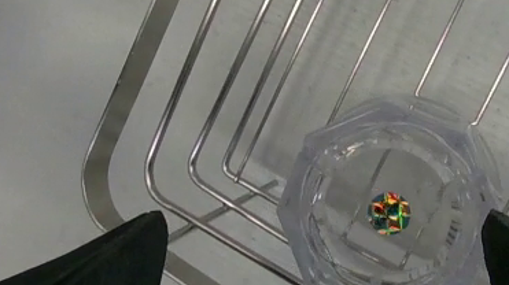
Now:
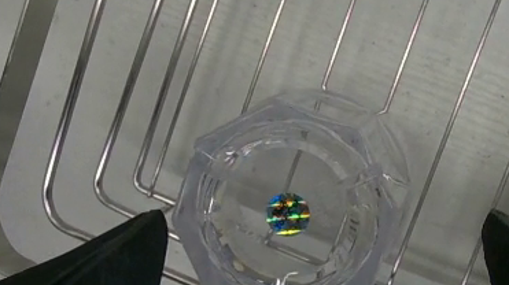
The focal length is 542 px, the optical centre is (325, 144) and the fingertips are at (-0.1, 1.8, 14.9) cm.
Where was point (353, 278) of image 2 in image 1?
[447, 283]
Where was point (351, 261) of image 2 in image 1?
[449, 265]
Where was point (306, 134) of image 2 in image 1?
[411, 137]
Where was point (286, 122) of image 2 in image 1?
[391, 124]
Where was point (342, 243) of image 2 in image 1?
[440, 246]
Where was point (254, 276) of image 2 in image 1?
[348, 270]
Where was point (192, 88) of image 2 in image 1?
[287, 84]
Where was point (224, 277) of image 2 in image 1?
[321, 268]
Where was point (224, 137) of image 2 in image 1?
[332, 135]
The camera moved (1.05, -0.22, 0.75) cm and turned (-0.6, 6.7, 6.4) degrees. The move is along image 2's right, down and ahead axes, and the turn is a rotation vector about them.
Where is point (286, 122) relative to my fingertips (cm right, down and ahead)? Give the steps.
Same point in image 1: (391, 124)
Lens distortion: small
Without the rotation = (391, 124) rotated by (0.6, -6.7, -6.4) degrees = (325, 115)
Shift in x = 325 - 286 = 39 px
Pixels from centre = 325 - 325 = 0 px
Depth = (focal length * move right - pixels from centre * move ahead) / shift = (542 * 1.05 - 0 * 0.75) / 39 = (569.1 - 0) / 39 = 569.1 / 39 = 14.6 cm
Right of the camera = (x - centre x) * depth / focal length = (286 - 325) * 14.6 / 542 = -1.1 cm
Down from the camera = (y - centre y) * depth / focal length = (122 - 144) * 14.6 / 542 = -0.6 cm
From the fingertips = (right, down, depth) - fingertips = (-1.1, -0.6, 14.6) - (-0.1, 1.8, 14.9) = (-1.0, -2.4, -0.3) cm
If I closed now, would that point be between the fingertips? no
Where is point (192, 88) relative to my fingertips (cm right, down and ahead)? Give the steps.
Same point in image 1: (287, 84)
Lens distortion: small
Without the rotation = (287, 84) rotated by (0.6, -6.7, -6.4) degrees = (216, 86)
Shift in x = 216 - 192 = 24 px
Pixels from centre = 216 - 325 = -109 px
Depth = (focal length * move right - pixels from centre * move ahead) / shift = (542 * 1.05 - (-109) * 0.75) / 24 = (569.1 - (-81.75)) / 24 = 650.85 / 24 = 27.1 cm
Right of the camera = (x - centre x) * depth / focal length = (192 - 325) * 27.1 / 542 = -6.7 cm
Down from the camera = (y - centre y) * depth / focal length = (88 - 144) * 27.1 / 542 = -2.8 cm
From the fingertips = (right, down, depth) - fingertips = (-6.7, -2.8, 27.1) - (-0.1, 1.8, 14.9) = (-6.6, -4.6, 12.2) cm
If I closed now, would that point be between the fingertips? no
